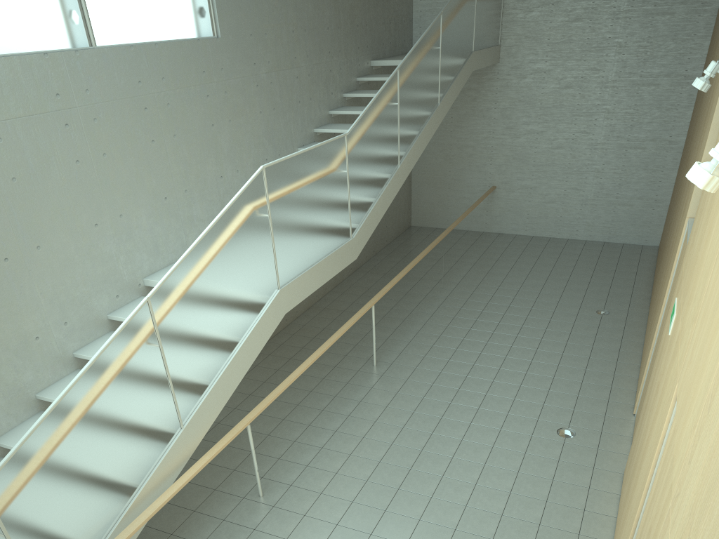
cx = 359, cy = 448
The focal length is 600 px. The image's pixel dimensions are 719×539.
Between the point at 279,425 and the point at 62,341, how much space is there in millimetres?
2273

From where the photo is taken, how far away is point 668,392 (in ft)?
10.9

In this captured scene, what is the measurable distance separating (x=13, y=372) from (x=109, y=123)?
90.6 inches

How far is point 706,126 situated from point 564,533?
380cm

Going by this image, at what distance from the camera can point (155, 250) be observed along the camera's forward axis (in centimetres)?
594

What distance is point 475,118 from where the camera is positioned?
35.2 feet

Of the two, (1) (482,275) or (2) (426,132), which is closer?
(2) (426,132)

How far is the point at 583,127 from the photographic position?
10127 millimetres

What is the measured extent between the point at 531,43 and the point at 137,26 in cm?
720

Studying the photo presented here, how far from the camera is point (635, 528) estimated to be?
356cm

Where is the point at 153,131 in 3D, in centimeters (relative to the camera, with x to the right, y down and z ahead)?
(-193, -297, 560)

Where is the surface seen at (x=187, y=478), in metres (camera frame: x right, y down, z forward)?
(-1.28, 0.23, 4.44)

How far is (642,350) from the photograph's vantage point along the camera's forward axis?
296 inches

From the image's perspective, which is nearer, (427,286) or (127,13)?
(127,13)

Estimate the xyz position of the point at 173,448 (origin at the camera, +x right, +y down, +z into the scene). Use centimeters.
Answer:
(-137, 1, 441)

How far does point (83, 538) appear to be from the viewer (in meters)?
3.81

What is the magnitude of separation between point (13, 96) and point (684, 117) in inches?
379

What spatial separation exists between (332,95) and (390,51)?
2245mm

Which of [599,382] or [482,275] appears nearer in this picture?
[599,382]

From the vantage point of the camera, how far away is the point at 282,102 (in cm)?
736

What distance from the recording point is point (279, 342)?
321 inches

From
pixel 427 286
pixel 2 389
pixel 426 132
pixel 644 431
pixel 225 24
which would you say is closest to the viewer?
pixel 644 431

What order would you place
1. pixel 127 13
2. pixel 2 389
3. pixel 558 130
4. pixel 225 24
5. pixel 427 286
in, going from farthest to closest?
pixel 558 130, pixel 427 286, pixel 225 24, pixel 127 13, pixel 2 389
